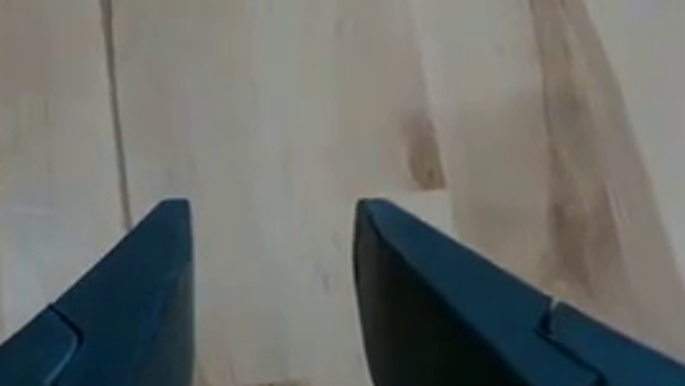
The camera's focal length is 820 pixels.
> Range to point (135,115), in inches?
8.8
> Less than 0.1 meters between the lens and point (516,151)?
No.
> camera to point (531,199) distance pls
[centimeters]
23.9
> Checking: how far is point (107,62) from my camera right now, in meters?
0.225
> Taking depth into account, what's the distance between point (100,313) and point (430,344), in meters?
0.032
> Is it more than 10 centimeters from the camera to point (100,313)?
No.
